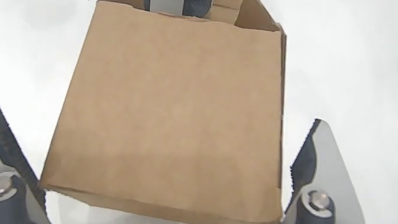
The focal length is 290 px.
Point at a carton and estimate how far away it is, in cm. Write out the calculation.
Position in the image: (170, 109)
Edges: (73, 74), (283, 115)
Span in pixels = sqrt((283 - 73)^2 + (115 - 74)^2) = 214 px
Physical span: about 8.5 cm
Depth = focal length * physical span / span in pixels = 290 * 8.5 / 214 = 11.5 cm
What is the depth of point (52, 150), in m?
0.102
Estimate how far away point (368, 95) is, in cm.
20.3
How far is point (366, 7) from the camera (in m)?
0.235
